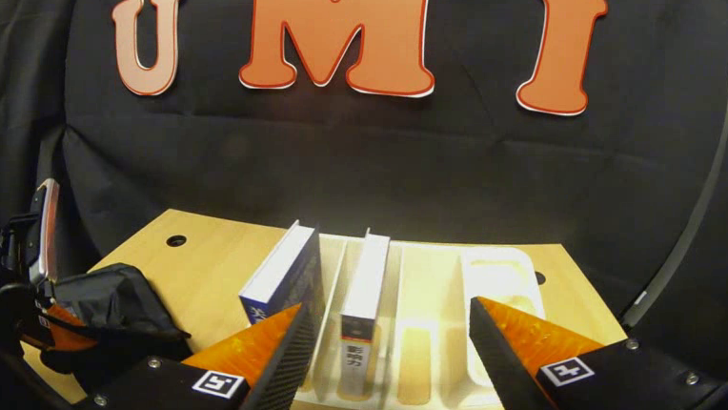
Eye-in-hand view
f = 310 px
Q: the bookshelf located at column 433, row 355 further than 20 centimeters from cam
A: Yes.
Q: Please compare the white-edged book located at column 366, row 288 and the point at column 240, row 347 and say which is nearer to the camera.
A: The point at column 240, row 347.
Q: Please compute the straight-line distance between the white-edged book located at column 366, row 288 and the bookshelf located at column 433, row 355.
A: Approximately 25.6 centimeters.
Q: If you stretched a string from the point at column 572, row 161 straight to the blue book located at column 285, row 269, how long would it be?
A: Approximately 57.5 centimeters.
Q: The blue book located at column 285, row 269 is how far from the camera?
A: Approximately 30.2 centimeters.
Q: How far away from the viewer does the point at column 495, row 183 sit?
A: Approximately 58.3 centimeters.
